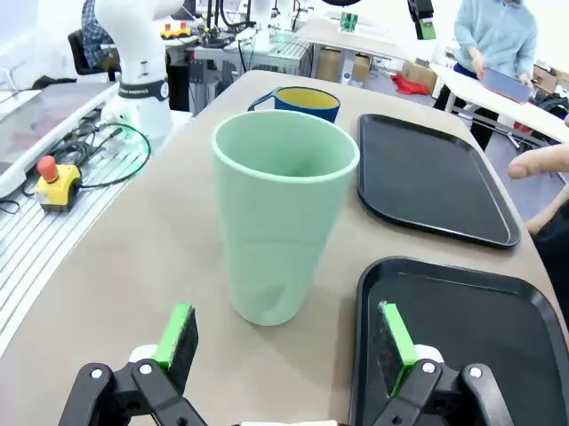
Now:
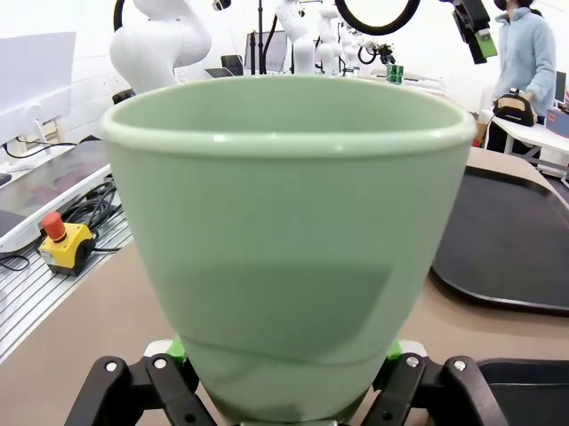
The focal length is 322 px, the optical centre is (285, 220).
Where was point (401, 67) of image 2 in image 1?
[355, 16]
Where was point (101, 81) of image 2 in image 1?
[57, 22]
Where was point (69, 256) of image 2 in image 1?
[64, 194]
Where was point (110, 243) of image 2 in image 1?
[93, 180]
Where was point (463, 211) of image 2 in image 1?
[393, 157]
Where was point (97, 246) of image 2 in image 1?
[83, 183]
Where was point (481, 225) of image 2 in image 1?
[405, 169]
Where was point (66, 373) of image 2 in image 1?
[110, 277]
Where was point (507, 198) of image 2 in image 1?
[432, 149]
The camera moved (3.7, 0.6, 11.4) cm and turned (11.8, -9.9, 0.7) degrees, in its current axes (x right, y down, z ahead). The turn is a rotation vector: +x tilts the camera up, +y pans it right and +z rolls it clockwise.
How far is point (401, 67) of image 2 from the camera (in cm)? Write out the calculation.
In image 1: (355, 16)
Lens distortion: too large to triangulate
Depth by eye ≈ 168.5 cm
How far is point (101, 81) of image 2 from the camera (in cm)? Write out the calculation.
In image 1: (57, 22)
Lens distortion: too large to triangulate
Depth by eye ≈ 243.9 cm
